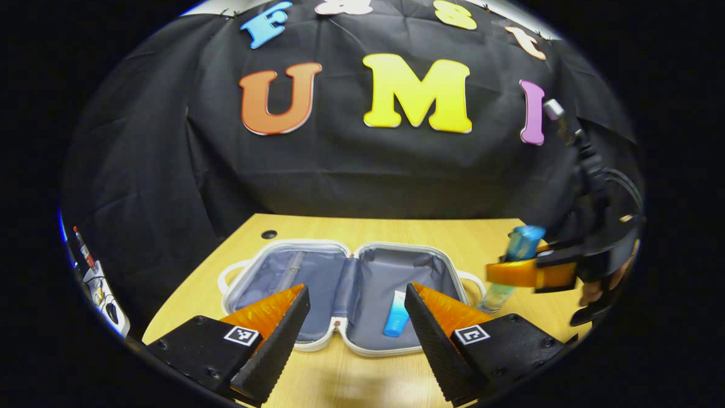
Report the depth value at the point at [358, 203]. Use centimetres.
69.0 cm
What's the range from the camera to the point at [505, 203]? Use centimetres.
65.3 cm
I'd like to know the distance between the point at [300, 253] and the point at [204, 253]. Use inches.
24.1 in
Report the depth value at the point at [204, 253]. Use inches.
25.4 in
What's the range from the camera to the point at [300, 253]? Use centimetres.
42.7 cm
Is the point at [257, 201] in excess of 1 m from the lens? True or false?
false
